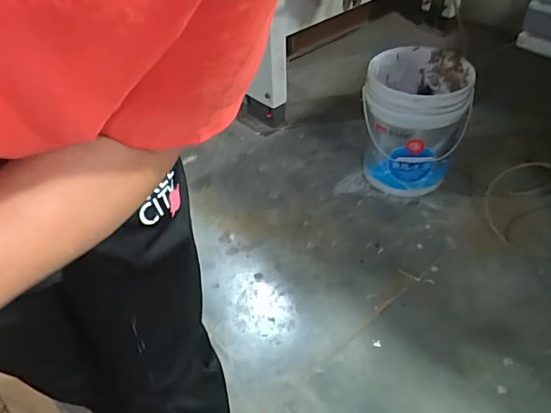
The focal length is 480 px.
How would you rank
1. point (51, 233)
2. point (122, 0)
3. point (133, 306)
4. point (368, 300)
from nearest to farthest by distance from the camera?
point (122, 0), point (51, 233), point (133, 306), point (368, 300)

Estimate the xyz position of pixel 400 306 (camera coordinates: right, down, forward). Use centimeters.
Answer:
(30.9, 24.7, 118.4)

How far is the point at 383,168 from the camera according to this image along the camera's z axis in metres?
1.50

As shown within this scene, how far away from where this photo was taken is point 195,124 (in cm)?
29.0

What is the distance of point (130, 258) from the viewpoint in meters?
0.48

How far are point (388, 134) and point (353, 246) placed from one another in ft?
1.15

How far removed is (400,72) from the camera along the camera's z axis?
1.53 m

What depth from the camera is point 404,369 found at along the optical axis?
1144mm

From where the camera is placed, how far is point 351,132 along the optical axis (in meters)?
1.85

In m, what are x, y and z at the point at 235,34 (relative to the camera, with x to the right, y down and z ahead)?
(-0.020, -0.085, 0.236)

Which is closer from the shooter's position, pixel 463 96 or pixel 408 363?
pixel 408 363

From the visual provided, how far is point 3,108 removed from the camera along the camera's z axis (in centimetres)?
20.7

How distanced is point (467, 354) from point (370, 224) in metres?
0.47

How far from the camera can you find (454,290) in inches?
49.09

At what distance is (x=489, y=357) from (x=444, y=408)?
0.16 metres

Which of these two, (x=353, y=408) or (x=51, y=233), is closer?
(x=51, y=233)

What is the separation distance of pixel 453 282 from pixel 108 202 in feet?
3.71

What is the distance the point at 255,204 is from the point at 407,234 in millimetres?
504

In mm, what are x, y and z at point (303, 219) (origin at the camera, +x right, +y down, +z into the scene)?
(86, 40, 1454)

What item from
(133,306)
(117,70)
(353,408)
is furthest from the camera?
(353,408)

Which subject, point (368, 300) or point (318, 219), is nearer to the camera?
point (368, 300)

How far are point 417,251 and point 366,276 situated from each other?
0.526ft

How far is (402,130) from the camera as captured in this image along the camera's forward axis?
1404mm
